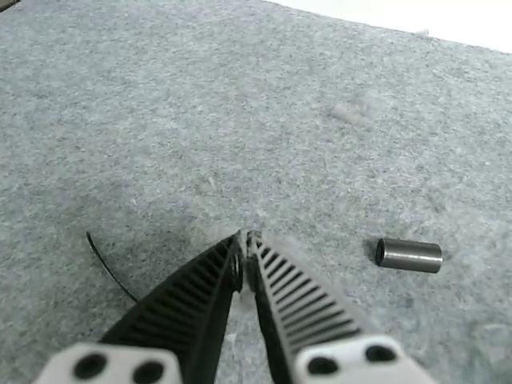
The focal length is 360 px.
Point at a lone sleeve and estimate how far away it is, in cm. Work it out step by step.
Location: (409, 255)
Opposite edges: (407, 269), (411, 241)
Apparent span = √((411 − 407)² + (269 − 241)²) = 28 px
True span ≈ 1.7 cm
Depth = focal length × true span ÷ apparent span = 360 × 1.7 ÷ 28 = 21.9 cm
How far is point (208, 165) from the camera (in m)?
0.273
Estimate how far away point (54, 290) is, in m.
0.211
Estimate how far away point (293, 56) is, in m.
0.366
